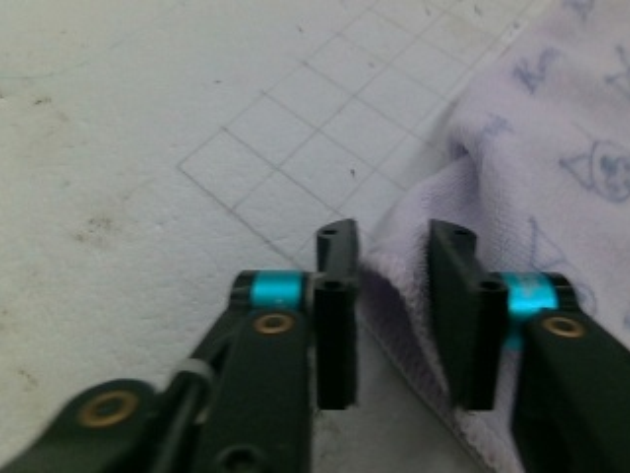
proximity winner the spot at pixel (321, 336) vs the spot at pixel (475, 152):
spot at pixel (321, 336)
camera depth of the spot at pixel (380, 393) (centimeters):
10.4
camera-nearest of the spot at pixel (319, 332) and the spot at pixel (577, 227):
spot at pixel (319, 332)
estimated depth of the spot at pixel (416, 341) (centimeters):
9.1
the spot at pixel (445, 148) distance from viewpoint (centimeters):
13.2
